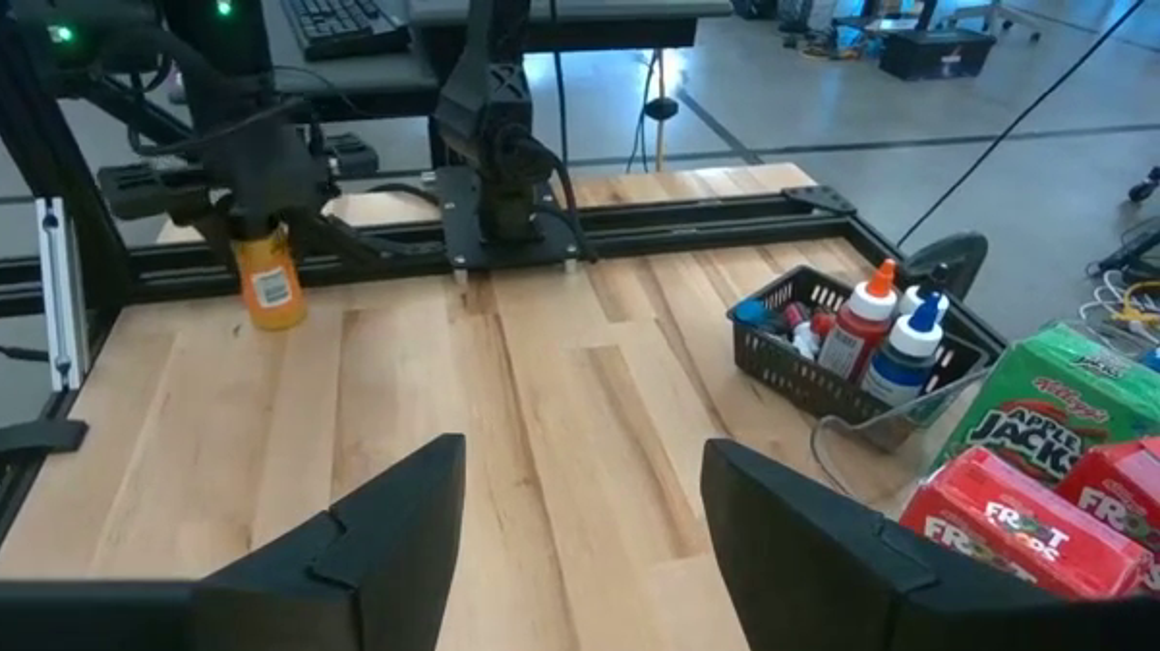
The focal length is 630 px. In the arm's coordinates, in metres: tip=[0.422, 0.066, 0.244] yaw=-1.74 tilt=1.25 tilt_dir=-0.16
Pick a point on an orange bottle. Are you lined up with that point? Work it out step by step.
Orange bottle: at (271, 275)
Spot straight below the gripper: below the picture
Gap right in the picture: about -0.221 m
Gap up in the picture: about 0.337 m
Picture right, in the arm's axes = (cos(yaw), sin(yaw)) = (cos(-1.74), sin(-1.74)) = (-0.168, -0.986)
Picture up, in the arm's axes = (-sin(yaw), cos(yaw)) = (0.986, -0.168)
Move = gap right * picture right + gap up * picture up = -0.221 * (-0.168, -0.986) + 0.337 * (0.986, -0.168) = (0.369, 0.161) m
Goal = tip + move = (0.422, 0.066) + (0.369, 0.161) = (0.791, 0.227) m
Distance to move = sqrt(0.369^2 + 0.161^2) = 0.403 m
Lined up (within 0.02 m)? 0.403 >= 0.02, so no
